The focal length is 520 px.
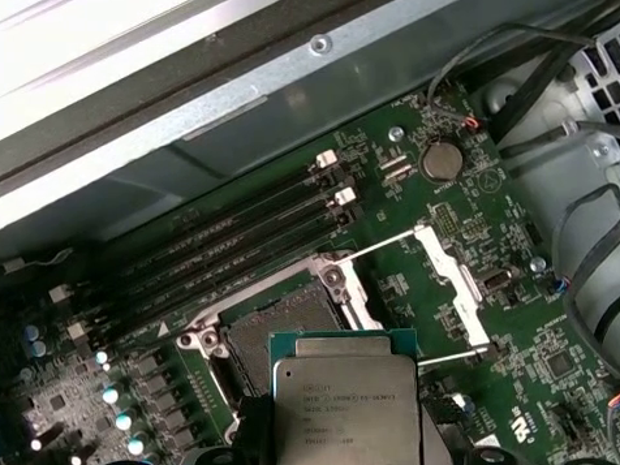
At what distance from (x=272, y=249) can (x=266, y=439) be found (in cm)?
13.8

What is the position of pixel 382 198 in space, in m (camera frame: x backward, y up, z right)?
(-0.270, 0.018, 0.038)

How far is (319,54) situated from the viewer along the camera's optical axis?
0.120 meters

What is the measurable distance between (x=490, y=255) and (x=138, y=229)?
0.185 meters

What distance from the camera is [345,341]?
0.158 meters

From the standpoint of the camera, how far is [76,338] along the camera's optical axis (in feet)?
0.832

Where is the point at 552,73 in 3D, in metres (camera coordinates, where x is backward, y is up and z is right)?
(-0.272, 0.086, 0.131)

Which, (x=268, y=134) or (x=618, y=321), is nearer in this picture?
(x=268, y=134)

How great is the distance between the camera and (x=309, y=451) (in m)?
0.150

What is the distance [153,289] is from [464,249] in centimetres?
16.4

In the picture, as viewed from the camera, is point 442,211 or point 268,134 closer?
point 268,134

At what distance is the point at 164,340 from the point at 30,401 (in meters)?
0.077

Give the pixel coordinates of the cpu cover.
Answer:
(446, 274)

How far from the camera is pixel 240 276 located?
0.882 ft

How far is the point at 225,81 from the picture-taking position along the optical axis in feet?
0.393

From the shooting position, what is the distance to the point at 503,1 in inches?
7.50

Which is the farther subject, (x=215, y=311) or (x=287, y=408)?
(x=215, y=311)

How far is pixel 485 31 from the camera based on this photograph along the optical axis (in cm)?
22.3
